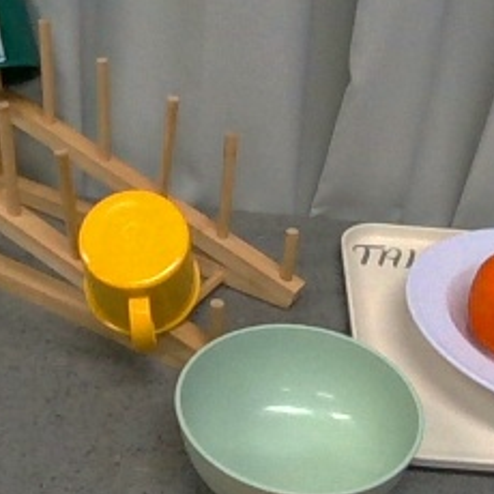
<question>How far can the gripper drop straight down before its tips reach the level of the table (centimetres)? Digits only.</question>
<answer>29.8</answer>
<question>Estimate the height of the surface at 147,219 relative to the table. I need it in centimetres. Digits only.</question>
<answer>11.4</answer>
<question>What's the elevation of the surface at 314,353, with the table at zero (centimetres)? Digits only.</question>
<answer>4.6</answer>
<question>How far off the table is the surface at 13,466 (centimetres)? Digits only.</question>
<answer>0.0</answer>
